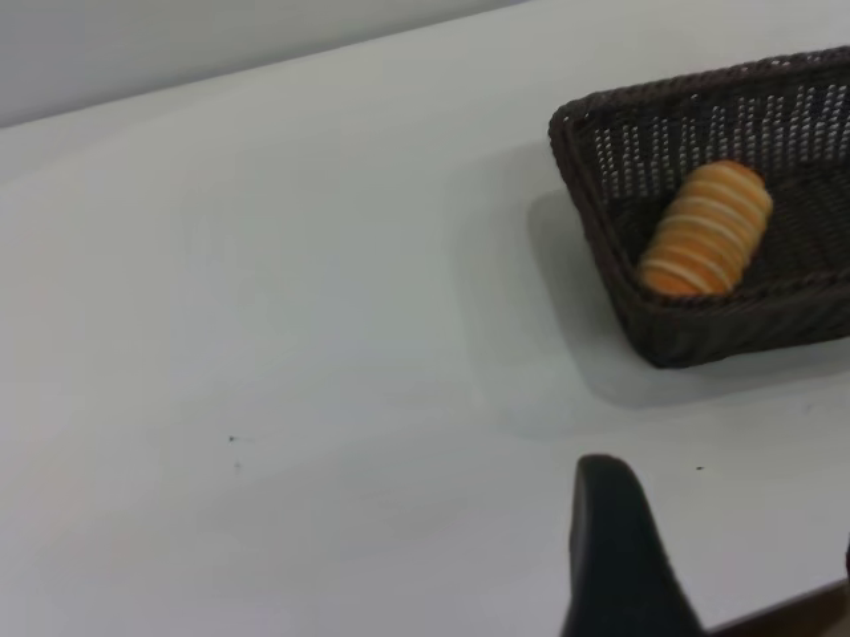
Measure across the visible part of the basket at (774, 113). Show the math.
Physical size ≈ 19.5 cm
Opposite edges: (696, 75), (748, 351)
Size in pixels = sqrt((748 - 696)^2 + (351 - 75)^2) = 281 px
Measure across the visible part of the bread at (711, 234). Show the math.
Physical size ≈ 6.2 cm
Opposite edges: (665, 211), (750, 254)
Size in pixels = sqrt((750 - 665)^2 + (254 - 211)^2) = 95 px
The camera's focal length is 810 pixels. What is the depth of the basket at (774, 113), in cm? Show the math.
Distance from the camera = focal length * physical size / size in pixels = 810 * 19.5 / 281 = 56.2 cm
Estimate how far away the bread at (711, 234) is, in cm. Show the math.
Distance from the camera = focal length * physical size / size in pixels = 810 * 6.2 / 95 = 52.9 cm
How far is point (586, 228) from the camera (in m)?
0.509
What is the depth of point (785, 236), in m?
0.589
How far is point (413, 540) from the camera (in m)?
0.484
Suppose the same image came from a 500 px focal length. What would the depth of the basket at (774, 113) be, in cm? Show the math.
Distance from the camera = focal length * physical size / size in pixels = 500 * 19.5 / 281 = 34.7 cm
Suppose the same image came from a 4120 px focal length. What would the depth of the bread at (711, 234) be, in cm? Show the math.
Distance from the camera = focal length * physical size / size in pixels = 4120 * 6.2 / 95 = 268.9 cm
